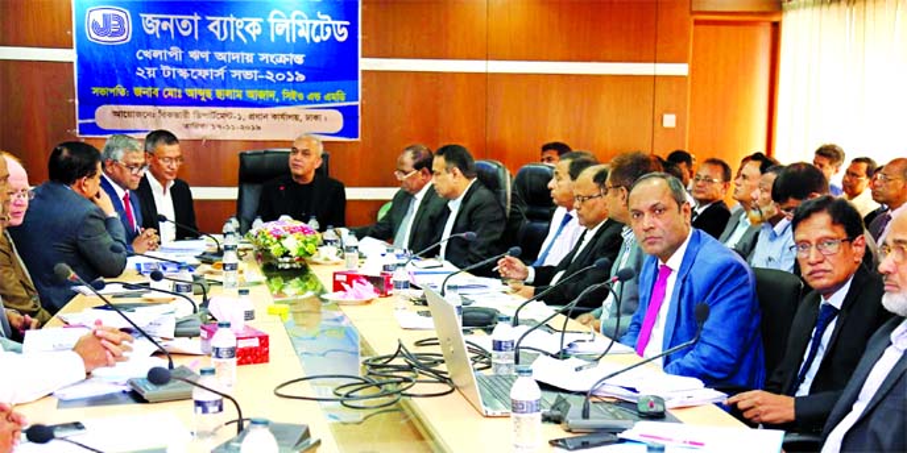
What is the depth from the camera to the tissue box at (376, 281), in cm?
378.1
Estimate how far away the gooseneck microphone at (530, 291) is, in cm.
284.8
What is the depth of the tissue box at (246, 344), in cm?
261.1
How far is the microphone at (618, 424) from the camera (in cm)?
204.3
